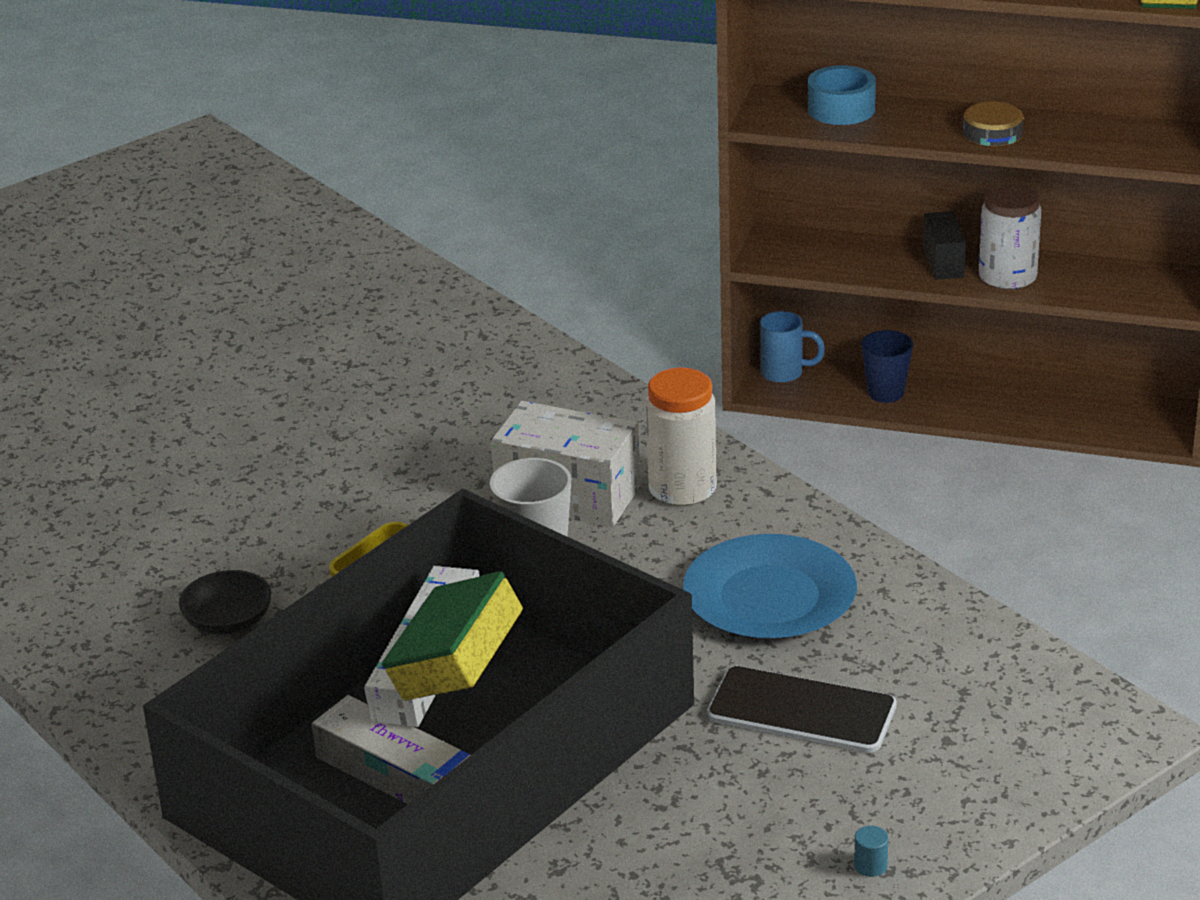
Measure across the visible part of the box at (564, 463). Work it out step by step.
True size ≈ 14.4 cm
Endpoints: (492, 450), (639, 477)
Apparent size = √((639 − 492)² + (477 − 450)²) = 149 px
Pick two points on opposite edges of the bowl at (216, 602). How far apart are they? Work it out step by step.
True size ≈ 8.1 cm
Endpoints: (179, 602), (269, 602)
Apparent size = 269 − 179 = 90 px
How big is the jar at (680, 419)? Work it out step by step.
True size ≈ 13.2 cm
Endpoints: (680, 368), (680, 505)
Apparent size = 505 − 368 = 137 px
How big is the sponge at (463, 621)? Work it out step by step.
True size ≈ 13.0 cm
Endpoints: (409, 699), (498, 572)
Apparent size = √((498 − 409)² + (699 − 572)²) = 155 px
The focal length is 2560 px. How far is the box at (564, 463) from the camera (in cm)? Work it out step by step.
Depth = focal length × true size / apparent size = 2560 × 14.4 / 149 = 247.4 cm
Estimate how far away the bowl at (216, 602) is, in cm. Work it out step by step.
Depth = focal length × true size / apparent size = 2560 × 8.1 / 90 = 230.4 cm
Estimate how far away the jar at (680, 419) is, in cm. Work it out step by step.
Depth = focal length × true size / apparent size = 2560 × 13.2 / 137 = 246.7 cm
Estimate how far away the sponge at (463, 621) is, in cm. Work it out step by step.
Depth = focal length × true size / apparent size = 2560 × 13.0 / 155 = 214.7 cm
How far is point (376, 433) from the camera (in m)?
2.58
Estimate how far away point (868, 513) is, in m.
3.76
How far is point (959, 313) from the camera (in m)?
3.98
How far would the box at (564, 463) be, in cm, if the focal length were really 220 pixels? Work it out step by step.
Depth = focal length × true size / apparent size = 220 × 14.4 / 149 = 21.3 cm
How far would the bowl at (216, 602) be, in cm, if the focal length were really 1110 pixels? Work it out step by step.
Depth = focal length × true size / apparent size = 1110 × 8.1 / 90 = 99.9 cm
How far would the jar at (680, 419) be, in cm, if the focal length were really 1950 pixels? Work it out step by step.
Depth = focal length × true size / apparent size = 1950 × 13.2 / 137 = 187.9 cm
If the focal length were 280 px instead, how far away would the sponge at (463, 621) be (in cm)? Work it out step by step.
Depth = focal length × true size / apparent size = 280 × 13.0 / 155 = 23.5 cm
